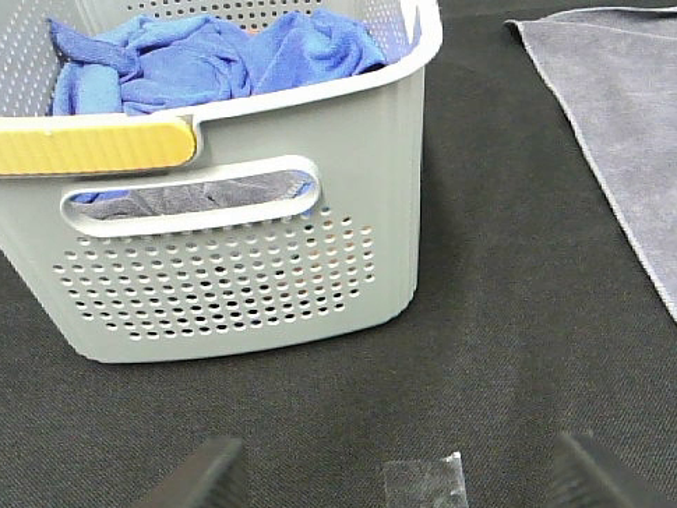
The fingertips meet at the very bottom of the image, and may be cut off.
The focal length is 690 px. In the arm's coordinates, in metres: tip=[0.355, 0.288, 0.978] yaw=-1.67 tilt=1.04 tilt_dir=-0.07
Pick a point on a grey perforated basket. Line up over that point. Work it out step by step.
Grey perforated basket: pixel (237, 279)
Going straight down, the gripper lands: below the image
Gap right in the image ≈ -0.091 m
Gap up in the image ≈ 0.198 m
Image right, in the arm's axes = (cos(yaw), sin(yaw)) = (cos(-1.67), sin(-1.67)) = (-0.099, -0.995)
Image up, in the arm's axes = (-sin(yaw), cos(yaw)) = (0.995, -0.099)
Move = gap right × image right + gap up × image up = -0.091 × (-0.099, -0.995) + 0.198 × (0.995, -0.099) = (0.206, 0.071) m
New position = tip + move = (0.355, 0.288) + (0.206, 0.071) = (0.561, 0.359) m
Distance to move = √(0.206² + 0.071²) = 0.218 m
Lined up already (within 0.02 m)? 0.218 ≥ 0.02, so no
